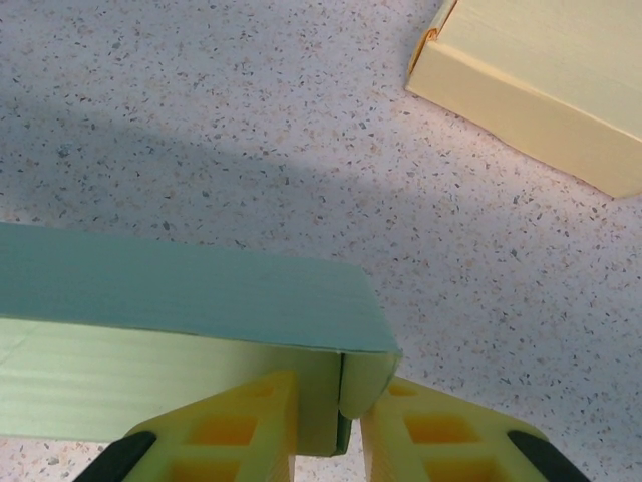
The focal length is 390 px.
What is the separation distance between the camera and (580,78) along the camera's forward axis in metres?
0.199

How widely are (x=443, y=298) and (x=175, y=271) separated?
6.00 inches

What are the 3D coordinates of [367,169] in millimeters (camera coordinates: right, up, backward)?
(26, 43, -223)

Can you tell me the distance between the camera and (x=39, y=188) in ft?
0.681

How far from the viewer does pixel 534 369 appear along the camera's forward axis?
0.202 m

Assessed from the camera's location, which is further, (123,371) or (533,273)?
(533,273)

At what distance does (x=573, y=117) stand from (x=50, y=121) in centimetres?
28.0

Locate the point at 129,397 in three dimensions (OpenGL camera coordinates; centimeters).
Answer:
(-4.3, -3.4, -8.8)

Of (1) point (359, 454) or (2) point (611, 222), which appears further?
(2) point (611, 222)

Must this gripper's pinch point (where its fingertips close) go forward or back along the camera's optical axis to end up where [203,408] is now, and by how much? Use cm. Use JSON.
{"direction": "back", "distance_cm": 2.1}

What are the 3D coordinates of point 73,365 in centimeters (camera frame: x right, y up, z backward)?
(-5.5, -2.6, -8.6)

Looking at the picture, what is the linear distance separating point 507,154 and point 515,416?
14.5 cm

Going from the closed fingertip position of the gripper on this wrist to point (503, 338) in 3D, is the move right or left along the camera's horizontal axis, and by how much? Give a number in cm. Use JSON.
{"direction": "right", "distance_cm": 9.3}

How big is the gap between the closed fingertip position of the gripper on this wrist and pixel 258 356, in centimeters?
1.9

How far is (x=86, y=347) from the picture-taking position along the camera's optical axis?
0.085m

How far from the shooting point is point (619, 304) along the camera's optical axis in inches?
8.43

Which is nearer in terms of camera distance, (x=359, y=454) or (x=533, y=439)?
(x=533, y=439)

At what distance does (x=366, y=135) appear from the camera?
0.228 m

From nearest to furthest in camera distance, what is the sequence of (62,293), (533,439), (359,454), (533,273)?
1. (533,439)
2. (62,293)
3. (359,454)
4. (533,273)

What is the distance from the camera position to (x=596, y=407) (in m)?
0.200

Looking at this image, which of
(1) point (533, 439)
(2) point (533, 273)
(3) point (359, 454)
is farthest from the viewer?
(2) point (533, 273)

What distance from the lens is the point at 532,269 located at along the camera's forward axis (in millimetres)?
215

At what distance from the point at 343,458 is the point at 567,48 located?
236 mm

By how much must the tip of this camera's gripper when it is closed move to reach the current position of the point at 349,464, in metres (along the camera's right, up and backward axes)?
(0.011, -0.070, -0.092)

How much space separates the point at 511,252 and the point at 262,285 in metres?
0.172

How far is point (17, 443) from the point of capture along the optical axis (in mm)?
178

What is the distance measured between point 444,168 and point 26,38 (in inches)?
10.09
